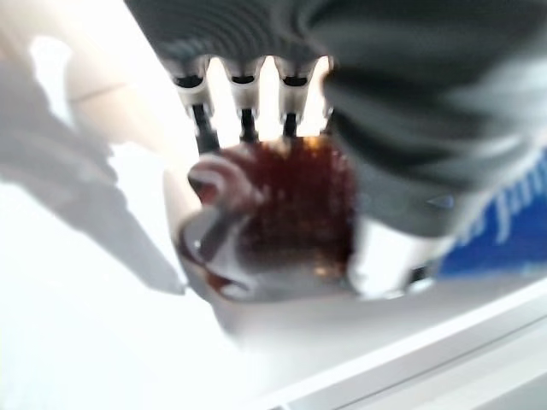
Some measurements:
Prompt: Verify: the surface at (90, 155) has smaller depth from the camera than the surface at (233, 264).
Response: No.

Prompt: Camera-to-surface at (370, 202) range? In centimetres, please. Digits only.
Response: 7.3

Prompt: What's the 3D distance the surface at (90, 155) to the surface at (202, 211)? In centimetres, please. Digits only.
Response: 14.6

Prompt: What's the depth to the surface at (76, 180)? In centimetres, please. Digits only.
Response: 19.2

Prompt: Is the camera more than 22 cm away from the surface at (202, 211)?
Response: No.

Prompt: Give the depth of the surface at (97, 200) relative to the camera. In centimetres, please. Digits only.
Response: 19.0

